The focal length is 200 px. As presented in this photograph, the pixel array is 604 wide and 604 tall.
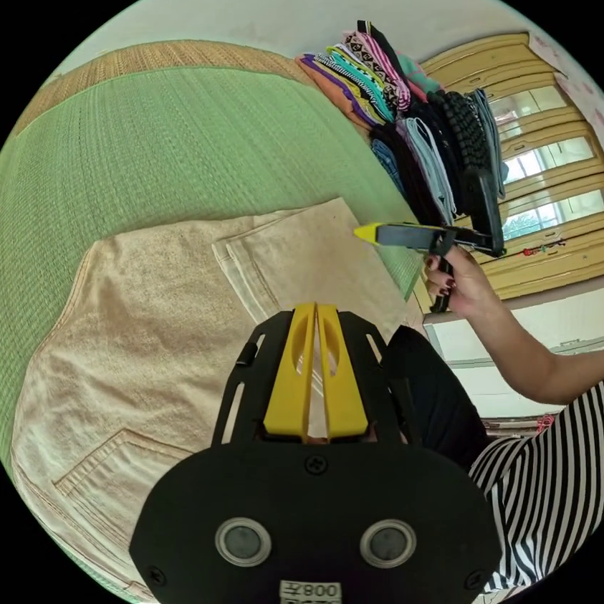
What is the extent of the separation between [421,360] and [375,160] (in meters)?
0.625

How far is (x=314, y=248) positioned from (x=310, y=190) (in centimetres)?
12.8

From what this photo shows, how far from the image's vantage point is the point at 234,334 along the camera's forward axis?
8.05 inches

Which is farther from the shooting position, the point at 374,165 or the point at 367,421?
the point at 374,165

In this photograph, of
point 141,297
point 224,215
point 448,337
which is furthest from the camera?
point 448,337

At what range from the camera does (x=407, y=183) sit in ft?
1.857

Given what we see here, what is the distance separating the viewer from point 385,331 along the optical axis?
1.056 ft

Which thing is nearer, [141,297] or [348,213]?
[141,297]

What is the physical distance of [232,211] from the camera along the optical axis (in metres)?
0.239

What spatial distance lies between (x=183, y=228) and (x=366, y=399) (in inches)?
8.71

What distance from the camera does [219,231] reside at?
8.34 inches

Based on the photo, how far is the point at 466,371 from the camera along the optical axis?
1.791 meters

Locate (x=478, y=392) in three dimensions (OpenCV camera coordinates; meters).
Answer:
(2.303, 1.163, 1.803)

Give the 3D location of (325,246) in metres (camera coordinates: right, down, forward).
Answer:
(0.035, -0.085, 0.298)

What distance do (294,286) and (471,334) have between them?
2.115 metres

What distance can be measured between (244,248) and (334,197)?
0.775ft

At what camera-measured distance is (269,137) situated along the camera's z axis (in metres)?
0.294

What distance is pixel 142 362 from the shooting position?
145 mm

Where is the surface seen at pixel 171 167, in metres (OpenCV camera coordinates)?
(-0.168, -0.171, 0.193)

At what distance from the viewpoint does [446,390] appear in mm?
300

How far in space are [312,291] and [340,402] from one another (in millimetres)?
206

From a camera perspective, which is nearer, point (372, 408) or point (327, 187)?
point (372, 408)

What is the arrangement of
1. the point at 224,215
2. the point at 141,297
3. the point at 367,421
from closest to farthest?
the point at 367,421
the point at 141,297
the point at 224,215
